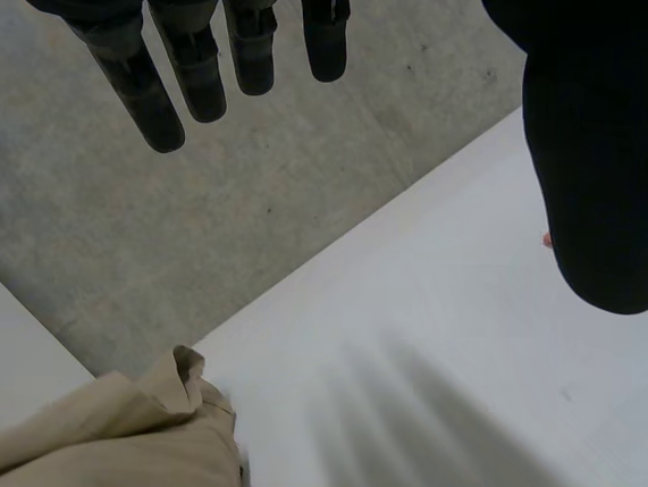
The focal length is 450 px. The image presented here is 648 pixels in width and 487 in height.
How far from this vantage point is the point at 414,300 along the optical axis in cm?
38.8

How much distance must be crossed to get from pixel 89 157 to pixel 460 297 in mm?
538

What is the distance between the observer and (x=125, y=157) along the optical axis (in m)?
0.64

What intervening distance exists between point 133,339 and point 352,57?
0.54 m

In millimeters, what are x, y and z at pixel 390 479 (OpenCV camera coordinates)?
(36, 128, 237)

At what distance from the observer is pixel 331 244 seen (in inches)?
28.09

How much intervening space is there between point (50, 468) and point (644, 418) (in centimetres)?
25.1

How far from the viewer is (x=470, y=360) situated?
0.28 metres

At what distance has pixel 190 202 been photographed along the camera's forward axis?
0.66 m

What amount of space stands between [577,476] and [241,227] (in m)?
0.57

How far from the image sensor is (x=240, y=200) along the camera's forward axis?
677 millimetres

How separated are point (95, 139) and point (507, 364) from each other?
59.9 centimetres

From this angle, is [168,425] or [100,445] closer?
[100,445]

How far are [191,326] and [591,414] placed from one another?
23.53 inches

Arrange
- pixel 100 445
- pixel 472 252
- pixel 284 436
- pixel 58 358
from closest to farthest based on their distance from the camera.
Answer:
pixel 100 445 < pixel 284 436 < pixel 472 252 < pixel 58 358

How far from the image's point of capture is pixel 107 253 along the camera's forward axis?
0.65 m

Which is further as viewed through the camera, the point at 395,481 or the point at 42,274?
the point at 42,274

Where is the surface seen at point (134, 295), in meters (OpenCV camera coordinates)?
(-0.281, 0.078, 0.670)

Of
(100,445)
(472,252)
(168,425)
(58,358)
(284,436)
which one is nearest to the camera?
(100,445)

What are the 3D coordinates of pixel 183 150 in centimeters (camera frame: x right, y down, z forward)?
(-20.1, -13.4, 64.8)

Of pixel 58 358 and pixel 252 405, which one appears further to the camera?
pixel 58 358

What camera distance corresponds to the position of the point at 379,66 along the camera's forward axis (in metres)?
0.69

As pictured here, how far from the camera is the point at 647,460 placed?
0.17 metres
